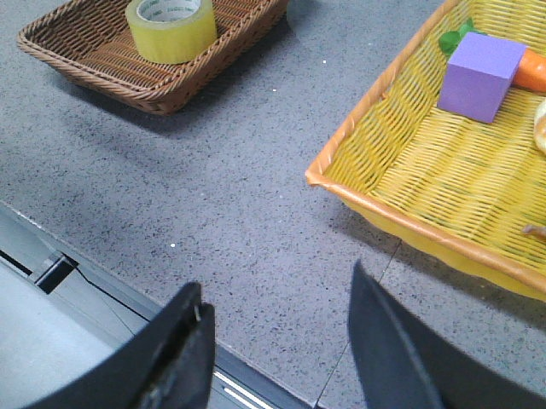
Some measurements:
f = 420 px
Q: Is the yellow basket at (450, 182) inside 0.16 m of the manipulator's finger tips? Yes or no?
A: no
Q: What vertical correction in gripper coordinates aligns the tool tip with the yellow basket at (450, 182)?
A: 0.059 m down
